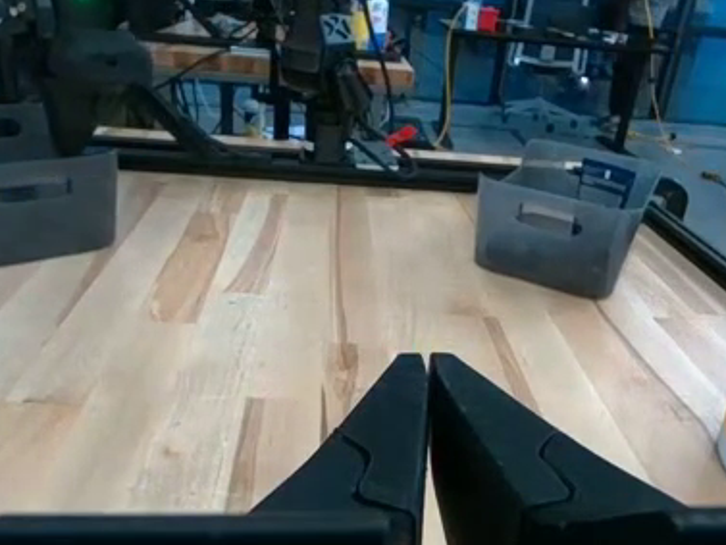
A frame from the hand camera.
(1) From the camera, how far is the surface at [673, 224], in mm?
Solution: The depth of the surface at [673, 224] is 676mm.
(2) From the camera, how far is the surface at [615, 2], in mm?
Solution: The depth of the surface at [615, 2] is 4119mm.
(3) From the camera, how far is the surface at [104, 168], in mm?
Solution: The depth of the surface at [104, 168] is 511mm.
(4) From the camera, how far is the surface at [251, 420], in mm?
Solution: The depth of the surface at [251, 420] is 347mm.
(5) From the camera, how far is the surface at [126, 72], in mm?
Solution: The depth of the surface at [126, 72] is 475mm.
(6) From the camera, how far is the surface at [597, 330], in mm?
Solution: The depth of the surface at [597, 330] is 473mm.
